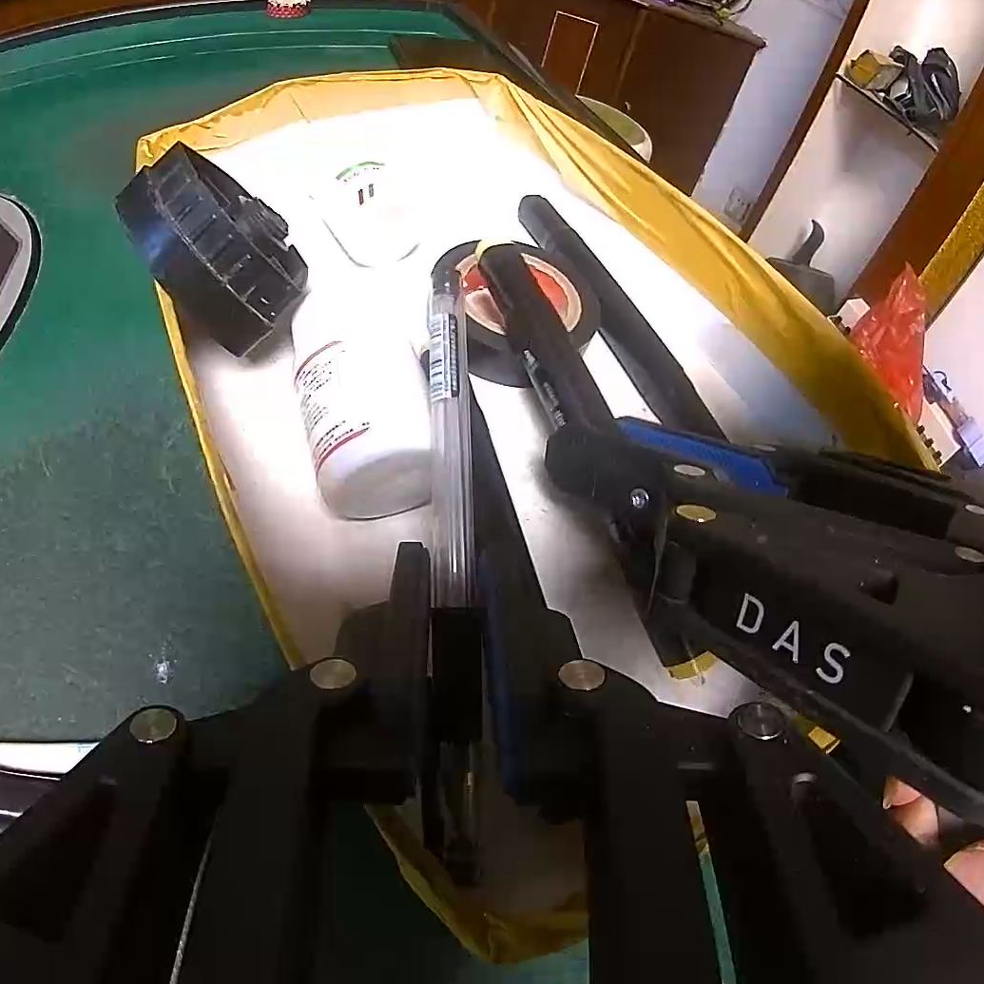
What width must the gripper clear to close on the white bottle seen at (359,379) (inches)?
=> 1.3 in
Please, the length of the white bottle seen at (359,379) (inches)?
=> 2.4 in
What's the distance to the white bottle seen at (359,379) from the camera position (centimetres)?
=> 14.3 cm
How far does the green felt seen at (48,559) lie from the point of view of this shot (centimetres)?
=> 13.2 cm
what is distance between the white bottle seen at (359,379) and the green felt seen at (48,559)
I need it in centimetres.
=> 10.4 cm
